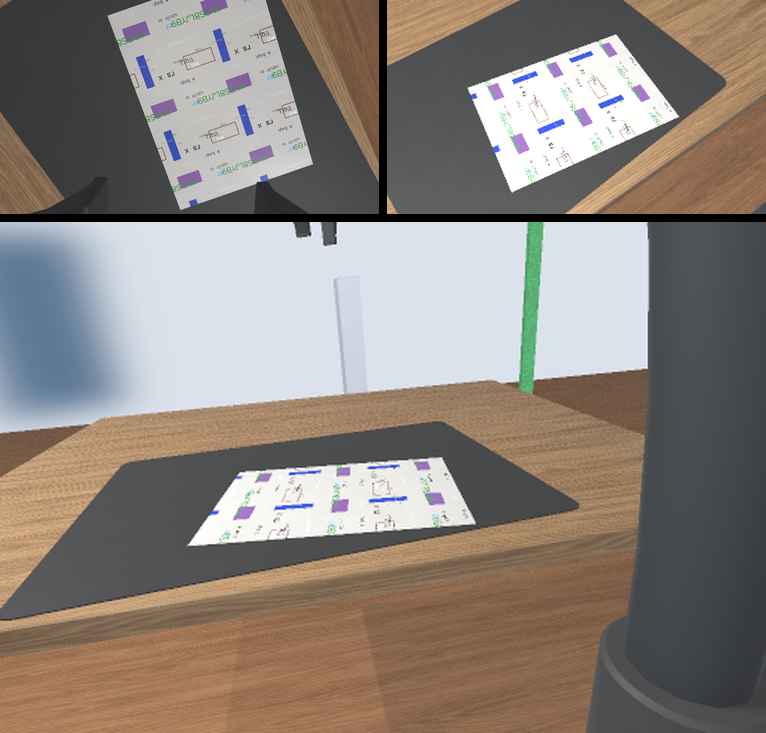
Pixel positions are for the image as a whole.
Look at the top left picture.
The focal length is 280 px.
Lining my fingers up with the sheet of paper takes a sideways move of 4 cm right.
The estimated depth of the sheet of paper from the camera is 40 cm.
